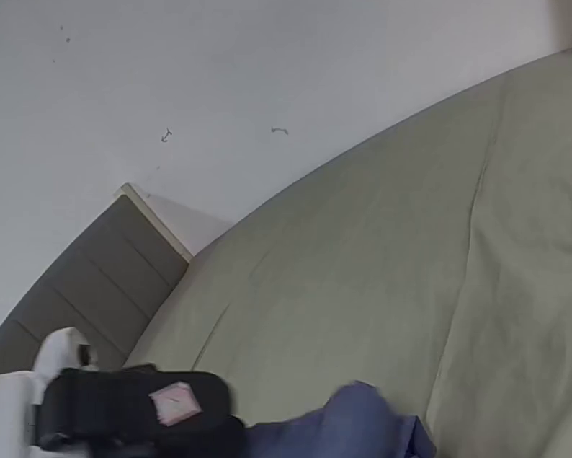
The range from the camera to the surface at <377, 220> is 0.614 metres.
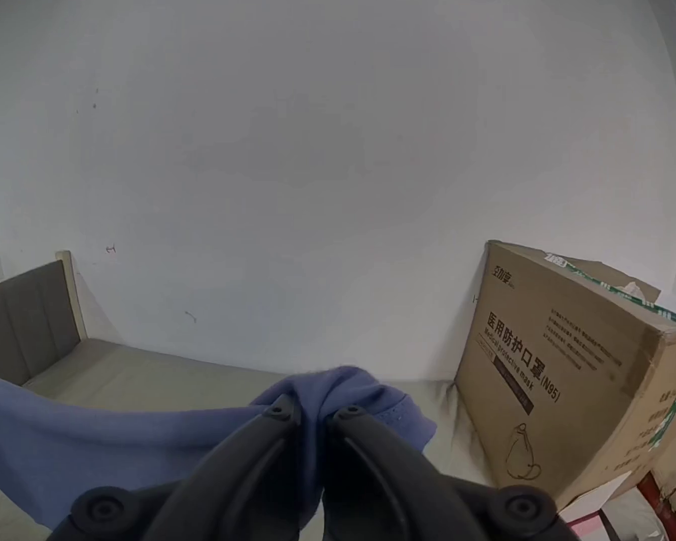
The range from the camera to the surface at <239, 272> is 0.824 metres.
